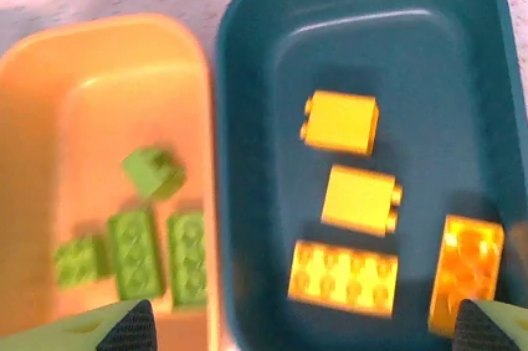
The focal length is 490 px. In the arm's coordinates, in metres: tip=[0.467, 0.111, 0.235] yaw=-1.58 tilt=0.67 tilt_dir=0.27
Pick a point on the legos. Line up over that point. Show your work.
Legos: at (344, 277)
Going straight down, the gripper lands at: (376, 263)
Gap right in the picture ≈ -0.020 m
Gap up in the picture ≈ -0.008 m
Picture right, in the arm's axes = (cos(yaw), sin(yaw)) = (cos(-1.58), sin(-1.58)) = (-0.009, -1.000)
Picture up, in the arm's axes = (-sin(yaw), cos(yaw)) = (1.000, -0.009)
Move = gap right * picture right + gap up * picture up = -0.020 * (-0.009, -1.000) + (-0.008) * (1.000, -0.009) = (-0.008, 0.020) m
Goal = tip + move = (0.467, 0.111) + (-0.008, 0.020) = (0.459, 0.131) m
Distance to move = sqrt((-0.008)^2 + 0.020^2) = 0.022 m
Lined up to begin with (within 0.02 m)? 0.022 >= 0.02, so no
